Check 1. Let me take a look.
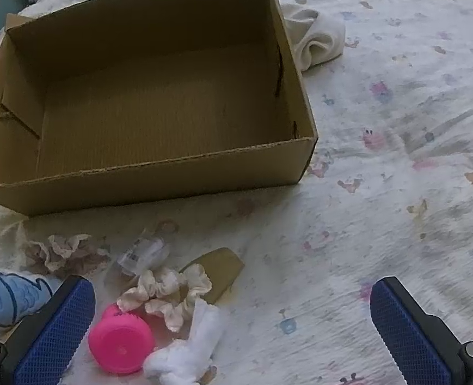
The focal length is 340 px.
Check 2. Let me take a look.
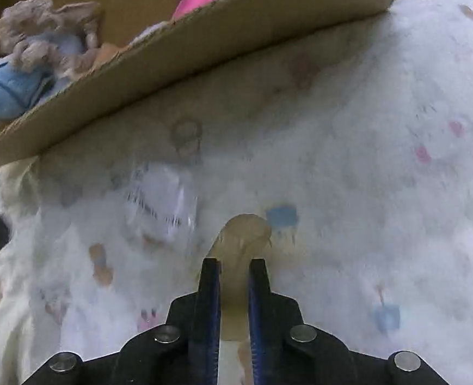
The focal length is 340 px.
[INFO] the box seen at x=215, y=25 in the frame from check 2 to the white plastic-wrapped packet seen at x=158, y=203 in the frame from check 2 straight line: 9.0 cm.
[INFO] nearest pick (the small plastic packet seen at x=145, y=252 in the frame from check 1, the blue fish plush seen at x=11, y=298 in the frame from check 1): The blue fish plush.
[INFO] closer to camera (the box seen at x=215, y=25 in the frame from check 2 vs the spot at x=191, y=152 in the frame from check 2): The box seen at x=215, y=25 in the frame from check 2.
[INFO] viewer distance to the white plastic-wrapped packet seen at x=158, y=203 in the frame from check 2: 15.7 cm.
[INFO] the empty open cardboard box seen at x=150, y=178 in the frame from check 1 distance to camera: 24.0 cm.
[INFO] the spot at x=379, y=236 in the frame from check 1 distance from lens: 23.1 cm.
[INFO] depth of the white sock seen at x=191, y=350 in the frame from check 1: 18.6 cm.
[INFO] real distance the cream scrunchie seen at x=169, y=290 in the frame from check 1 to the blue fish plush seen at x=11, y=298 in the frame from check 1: 11.6 cm.
